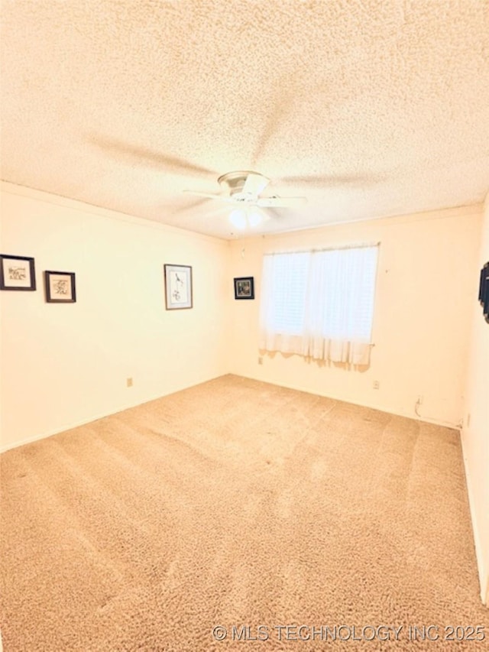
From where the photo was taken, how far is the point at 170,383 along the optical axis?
147 inches

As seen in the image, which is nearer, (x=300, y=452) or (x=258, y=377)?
(x=300, y=452)

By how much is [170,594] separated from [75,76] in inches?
91.2

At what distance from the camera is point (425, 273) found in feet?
9.39

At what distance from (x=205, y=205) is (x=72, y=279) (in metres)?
1.54

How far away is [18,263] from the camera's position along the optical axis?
232 centimetres

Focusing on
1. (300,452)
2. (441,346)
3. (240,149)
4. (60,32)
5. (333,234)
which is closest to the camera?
(60,32)

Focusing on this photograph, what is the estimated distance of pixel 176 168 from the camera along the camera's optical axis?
193 cm

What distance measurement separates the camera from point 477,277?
2594mm

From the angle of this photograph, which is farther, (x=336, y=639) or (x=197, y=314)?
(x=197, y=314)

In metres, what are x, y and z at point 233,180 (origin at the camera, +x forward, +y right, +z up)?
(2.00, -0.08, 1.11)

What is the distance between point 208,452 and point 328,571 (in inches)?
48.6

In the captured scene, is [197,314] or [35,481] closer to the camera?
[35,481]

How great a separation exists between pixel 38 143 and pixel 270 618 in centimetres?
279

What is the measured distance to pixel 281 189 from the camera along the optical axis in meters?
2.30

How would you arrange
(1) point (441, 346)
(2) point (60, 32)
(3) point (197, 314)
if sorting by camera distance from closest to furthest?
(2) point (60, 32) → (1) point (441, 346) → (3) point (197, 314)

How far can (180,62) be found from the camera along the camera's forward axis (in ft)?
3.38

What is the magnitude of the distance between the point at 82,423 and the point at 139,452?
96 cm

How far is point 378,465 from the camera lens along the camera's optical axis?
215 cm

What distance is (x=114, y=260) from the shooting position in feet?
9.82

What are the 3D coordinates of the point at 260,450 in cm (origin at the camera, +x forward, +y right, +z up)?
(236, 14, -111)

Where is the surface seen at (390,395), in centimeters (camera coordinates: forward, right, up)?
(315, 174, -83)

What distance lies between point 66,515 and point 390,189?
3385 millimetres
